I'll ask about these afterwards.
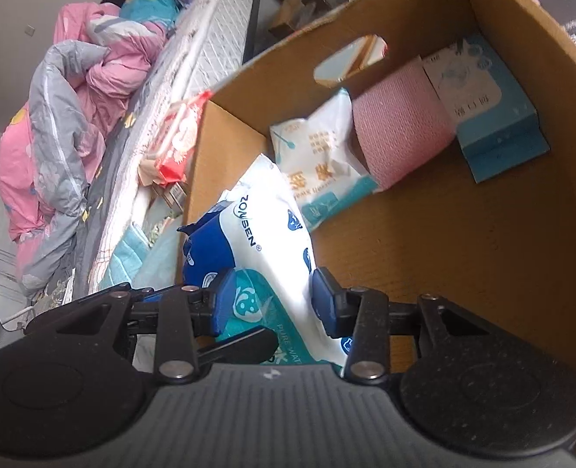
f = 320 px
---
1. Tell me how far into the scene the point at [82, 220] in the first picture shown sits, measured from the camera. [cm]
87.1 cm.
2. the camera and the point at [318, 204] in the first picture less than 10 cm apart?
Nope.
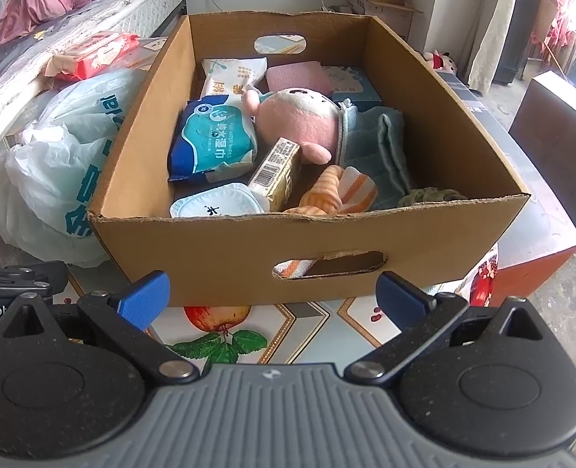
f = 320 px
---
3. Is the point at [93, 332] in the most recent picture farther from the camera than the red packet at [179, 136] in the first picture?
Nope.
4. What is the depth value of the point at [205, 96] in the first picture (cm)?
58.1 cm.
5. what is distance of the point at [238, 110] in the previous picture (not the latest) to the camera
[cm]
33.6 cm.
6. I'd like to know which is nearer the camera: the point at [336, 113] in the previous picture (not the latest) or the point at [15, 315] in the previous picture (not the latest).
The point at [336, 113] in the previous picture (not the latest).
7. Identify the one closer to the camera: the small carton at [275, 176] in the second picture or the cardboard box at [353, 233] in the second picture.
The cardboard box.
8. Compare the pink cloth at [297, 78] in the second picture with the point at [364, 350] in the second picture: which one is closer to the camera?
The point at [364, 350] in the second picture.
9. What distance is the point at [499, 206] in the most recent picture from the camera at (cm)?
19.2 cm.
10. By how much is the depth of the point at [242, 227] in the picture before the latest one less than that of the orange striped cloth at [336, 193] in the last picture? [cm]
13.0 cm.
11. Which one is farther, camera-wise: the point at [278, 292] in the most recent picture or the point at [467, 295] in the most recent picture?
The point at [467, 295] in the most recent picture.
